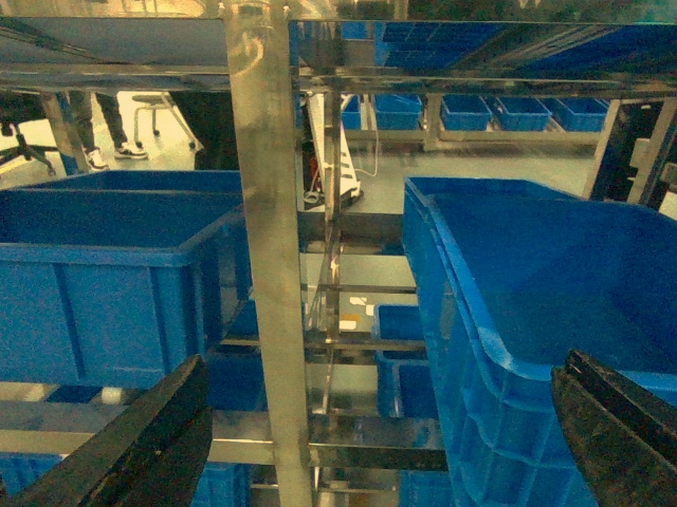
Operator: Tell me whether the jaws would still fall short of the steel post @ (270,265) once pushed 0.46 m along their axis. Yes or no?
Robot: No.
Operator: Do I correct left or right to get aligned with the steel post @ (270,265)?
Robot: Left.
